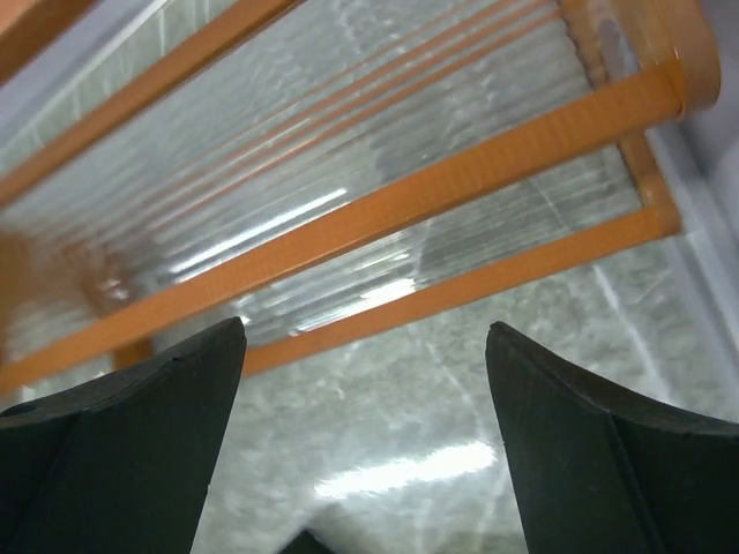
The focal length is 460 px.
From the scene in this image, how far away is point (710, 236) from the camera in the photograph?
278 millimetres

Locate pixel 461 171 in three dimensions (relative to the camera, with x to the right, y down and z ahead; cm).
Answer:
(3.5, -4.4, 19.1)

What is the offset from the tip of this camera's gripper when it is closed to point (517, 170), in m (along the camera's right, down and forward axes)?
(0.061, -0.060, 0.032)

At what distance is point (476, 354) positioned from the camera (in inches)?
13.21

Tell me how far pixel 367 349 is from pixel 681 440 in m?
0.325

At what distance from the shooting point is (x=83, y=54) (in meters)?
0.519

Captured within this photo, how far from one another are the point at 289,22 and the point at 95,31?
0.263 meters

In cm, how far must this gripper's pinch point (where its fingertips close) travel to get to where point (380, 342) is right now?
22.1

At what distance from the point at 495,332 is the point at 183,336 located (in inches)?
15.70

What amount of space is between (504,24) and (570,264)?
0.177m

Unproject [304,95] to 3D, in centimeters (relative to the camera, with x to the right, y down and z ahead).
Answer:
(-6.5, -15.6, 39.3)

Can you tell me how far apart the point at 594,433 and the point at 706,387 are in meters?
0.267

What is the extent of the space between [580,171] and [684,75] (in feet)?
0.515

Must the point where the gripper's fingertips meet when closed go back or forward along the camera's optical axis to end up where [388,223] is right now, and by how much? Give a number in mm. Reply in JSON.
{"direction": "forward", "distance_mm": 55}

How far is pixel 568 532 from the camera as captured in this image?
84 millimetres

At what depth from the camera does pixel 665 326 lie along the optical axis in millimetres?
286

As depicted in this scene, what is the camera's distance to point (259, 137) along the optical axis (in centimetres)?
41.3

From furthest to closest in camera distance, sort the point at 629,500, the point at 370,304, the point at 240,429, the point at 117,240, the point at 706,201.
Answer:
the point at 117,240 > the point at 240,429 > the point at 370,304 > the point at 706,201 > the point at 629,500

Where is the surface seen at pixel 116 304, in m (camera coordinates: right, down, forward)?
(-0.290, 0.033, 0.497)

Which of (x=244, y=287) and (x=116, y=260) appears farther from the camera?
(x=116, y=260)

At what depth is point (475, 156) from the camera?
190 mm

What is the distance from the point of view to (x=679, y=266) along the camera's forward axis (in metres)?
0.283

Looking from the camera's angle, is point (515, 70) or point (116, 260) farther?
point (116, 260)

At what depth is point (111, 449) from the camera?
0.077m

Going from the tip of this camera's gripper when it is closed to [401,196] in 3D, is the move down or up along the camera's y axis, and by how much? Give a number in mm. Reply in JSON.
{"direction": "up", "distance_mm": 53}

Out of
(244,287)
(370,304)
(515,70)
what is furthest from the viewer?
(370,304)

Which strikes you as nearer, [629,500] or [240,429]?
[629,500]
